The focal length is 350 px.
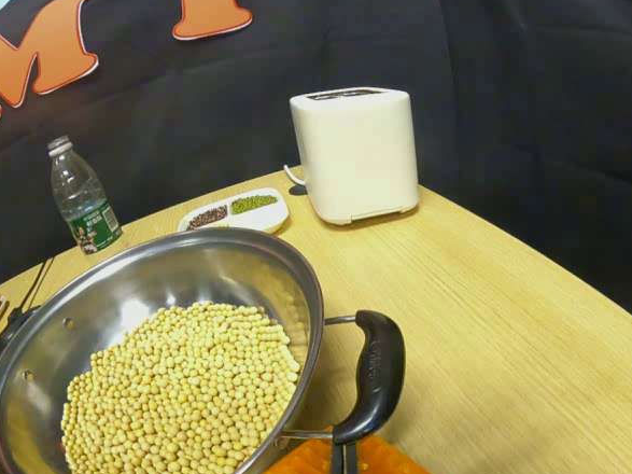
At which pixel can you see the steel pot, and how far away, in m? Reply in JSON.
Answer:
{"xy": [155, 371], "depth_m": 0.219}

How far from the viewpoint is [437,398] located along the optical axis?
175 millimetres

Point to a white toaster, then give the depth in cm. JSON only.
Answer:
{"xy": [354, 153], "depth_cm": 34.9}

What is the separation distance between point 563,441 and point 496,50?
0.812 meters

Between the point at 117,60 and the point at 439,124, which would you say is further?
the point at 439,124

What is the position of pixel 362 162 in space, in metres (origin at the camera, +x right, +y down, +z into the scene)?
(0.048, -0.091, 0.355)

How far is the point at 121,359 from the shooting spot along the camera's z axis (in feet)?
0.764

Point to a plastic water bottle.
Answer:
(82, 196)

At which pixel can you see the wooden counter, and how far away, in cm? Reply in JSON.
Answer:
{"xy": [532, 360], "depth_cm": 18.0}

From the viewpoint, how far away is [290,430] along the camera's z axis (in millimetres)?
118

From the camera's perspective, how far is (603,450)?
3.98 inches

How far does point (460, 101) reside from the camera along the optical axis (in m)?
0.734

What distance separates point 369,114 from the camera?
0.329 metres

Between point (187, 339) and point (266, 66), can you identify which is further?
point (266, 66)

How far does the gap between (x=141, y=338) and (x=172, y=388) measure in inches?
2.91

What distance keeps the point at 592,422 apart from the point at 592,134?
1.978 ft

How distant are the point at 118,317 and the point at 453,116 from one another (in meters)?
0.866

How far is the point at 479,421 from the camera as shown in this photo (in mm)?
151

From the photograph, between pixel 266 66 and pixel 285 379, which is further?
pixel 266 66

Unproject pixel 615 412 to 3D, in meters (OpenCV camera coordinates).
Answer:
(0.182, 0.112, 0.120)

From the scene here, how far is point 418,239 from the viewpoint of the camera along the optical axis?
0.346m
